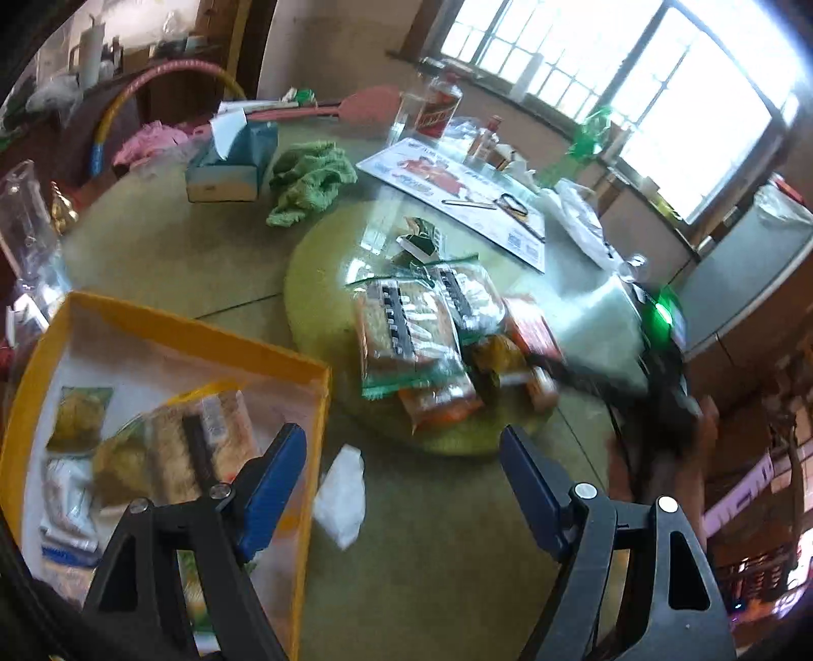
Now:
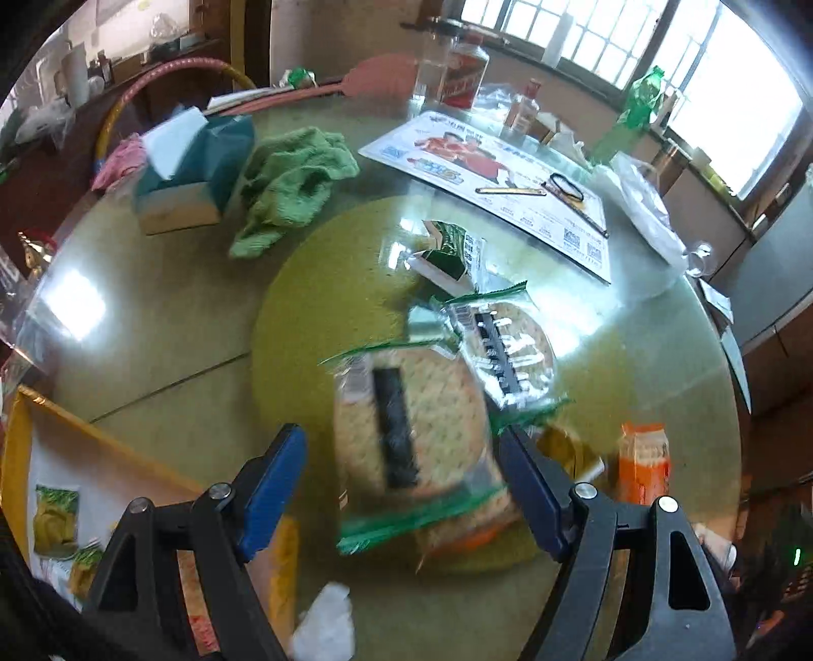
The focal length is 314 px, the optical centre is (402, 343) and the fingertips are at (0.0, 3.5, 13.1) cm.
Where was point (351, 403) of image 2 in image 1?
[370, 304]
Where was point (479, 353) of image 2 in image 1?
[445, 294]
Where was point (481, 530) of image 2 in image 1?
[455, 406]
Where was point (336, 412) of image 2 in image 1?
[360, 310]
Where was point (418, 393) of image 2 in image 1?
[410, 304]
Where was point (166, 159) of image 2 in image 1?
[223, 143]
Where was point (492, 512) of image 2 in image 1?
[462, 390]
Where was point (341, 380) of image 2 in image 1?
[364, 292]
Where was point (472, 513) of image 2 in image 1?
[448, 389]
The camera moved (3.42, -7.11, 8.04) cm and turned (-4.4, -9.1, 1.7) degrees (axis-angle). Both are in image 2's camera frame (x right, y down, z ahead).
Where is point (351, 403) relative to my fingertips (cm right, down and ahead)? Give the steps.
Match in image 1: (370, 304)
Lens distortion: small
Corrected for the turn = (370, 304) rotated by (4.4, 9.1, -1.7) degrees = (418, 280)
Shift in y = 280 − 403 = -123 px
Pixels from centre = 280 − 343 = -63 px
Depth = (focal length × move down − pixels from centre × move ahead) ÷ shift = (314 × (-7.11) − (-63) × 8.04) ÷ (-123) = (-2232.54 − (-506.52)) ÷ (-123) = -1726.02 ÷ (-123) = 14.0 cm
Right of the camera = (x − centre x) × depth ÷ focal length = (351 − 402) × 14.0 ÷ 314 = -2.3 cm
Down from the camera = (y − centre y) × depth ÷ focal length = (403 − 343) × 14.0 ÷ 314 = 2.7 cm
From the fingertips = (right, down, depth) − fingertips = (-2.3, 2.7, 14.0) − (0.0, 3.5, 13.1) = (-2.3, -0.8, 0.9) cm
Between the fingers? maybe
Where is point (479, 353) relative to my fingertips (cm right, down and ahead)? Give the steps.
Match in image 1: (445, 294)
Lens distortion: small
Corrected for the turn = (445, 294) rotated by (4.4, 9.1, -1.7) degrees = (497, 265)
Shift in y = 265 − 353 = -88 px
Pixels from centre = 265 − 343 = -78 px
Depth = (focal length × move down − pixels from centre × move ahead) ÷ shift = (314 × (-7.11) − (-78) × 8.04) ÷ (-88) = (-2232.54 − (-627.12)) ÷ (-88) = -1605.42 ÷ (-88) = 18.2 cm
Right of the camera = (x − centre x) × depth ÷ focal length = (479 − 402) × 18.2 ÷ 314 = 4.5 cm
Down from the camera = (y − centre y) × depth ÷ focal length = (353 − 343) × 18.2 ÷ 314 = 0.6 cm
From the fingertips = (right, down, depth) − fingertips = (4.5, 0.6, 18.2) − (0.0, 3.5, 13.1) = (4.5, -2.9, 5.1) cm
Between the fingers? no
